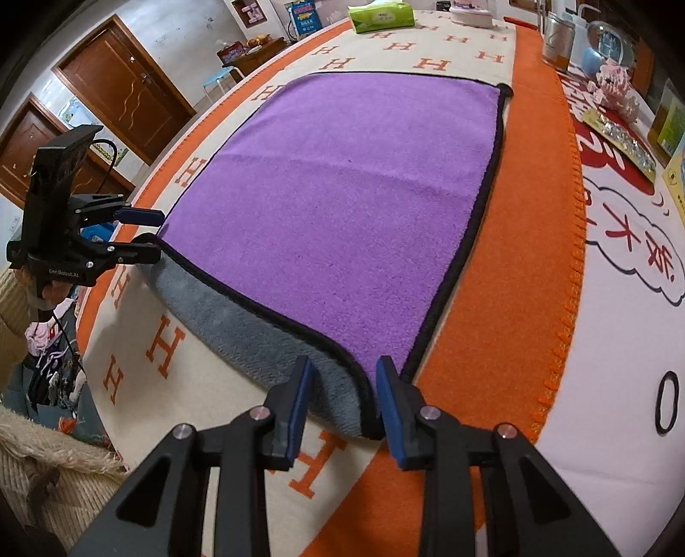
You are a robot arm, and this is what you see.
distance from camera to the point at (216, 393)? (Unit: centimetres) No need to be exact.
16
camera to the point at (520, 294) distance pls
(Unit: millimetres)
127
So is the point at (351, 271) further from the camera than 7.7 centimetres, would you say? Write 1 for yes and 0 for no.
1
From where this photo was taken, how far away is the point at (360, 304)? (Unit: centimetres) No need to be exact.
15
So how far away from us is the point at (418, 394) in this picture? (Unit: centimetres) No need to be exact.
9
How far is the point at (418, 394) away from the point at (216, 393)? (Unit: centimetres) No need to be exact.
14
